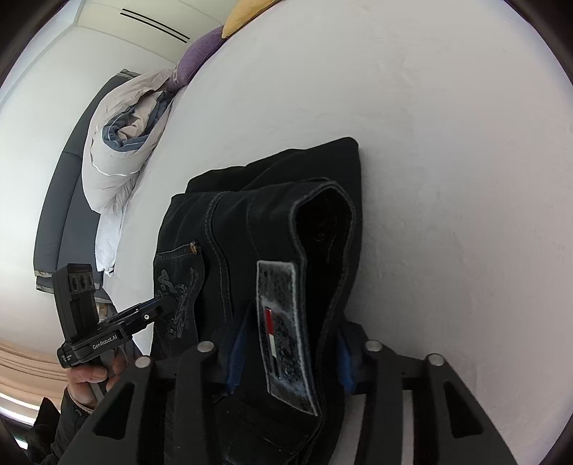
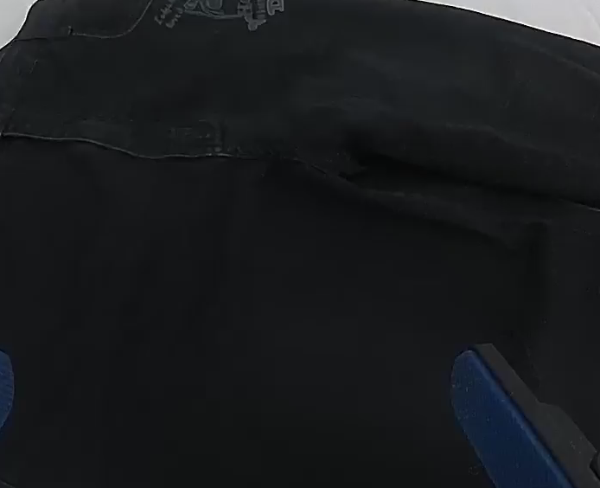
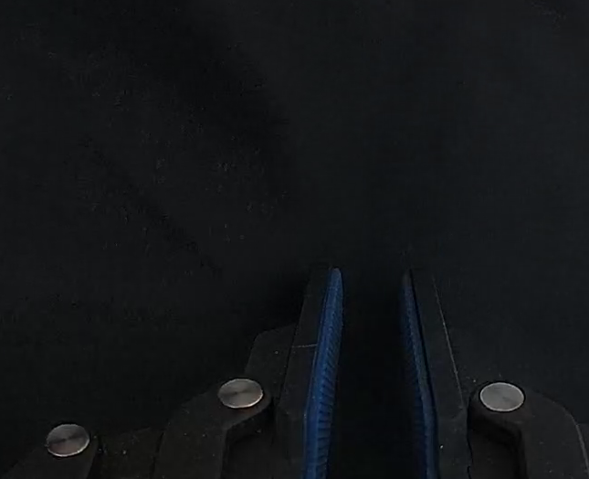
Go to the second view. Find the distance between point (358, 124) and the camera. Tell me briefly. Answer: Close to 33.9 centimeters.
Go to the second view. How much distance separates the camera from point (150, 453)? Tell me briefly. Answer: 22.4 centimeters, roughly.
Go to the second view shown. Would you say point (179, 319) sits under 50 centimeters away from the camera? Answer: Yes.
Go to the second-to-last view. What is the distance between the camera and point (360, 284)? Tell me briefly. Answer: Depth: 28.9 centimeters.
